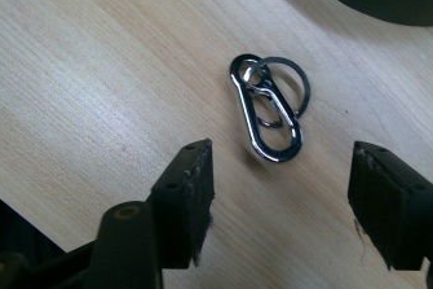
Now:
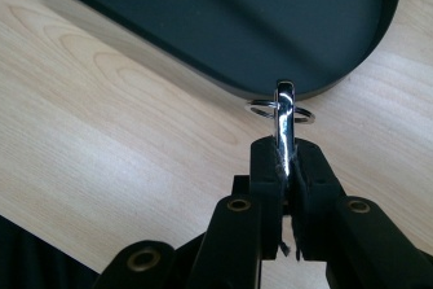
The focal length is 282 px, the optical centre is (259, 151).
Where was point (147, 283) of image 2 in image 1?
on the gripper
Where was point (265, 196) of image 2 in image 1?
on the gripper
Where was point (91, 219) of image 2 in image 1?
[44, 141]
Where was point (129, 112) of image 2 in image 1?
out of view
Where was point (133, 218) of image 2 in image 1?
[118, 154]
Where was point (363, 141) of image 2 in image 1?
out of view
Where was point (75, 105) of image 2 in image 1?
out of view
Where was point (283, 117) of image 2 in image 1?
moved
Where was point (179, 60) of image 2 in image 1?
out of view
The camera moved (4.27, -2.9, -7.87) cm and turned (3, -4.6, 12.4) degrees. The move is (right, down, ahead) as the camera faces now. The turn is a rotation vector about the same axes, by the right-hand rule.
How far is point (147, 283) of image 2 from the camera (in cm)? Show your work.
In image 1: it moves with the camera, so can't triangulate
Depth ≈ 5.2 cm
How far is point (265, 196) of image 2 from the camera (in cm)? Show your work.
In image 1: it moves with the camera, so can't triangulate
Depth ≈ 8.1 cm
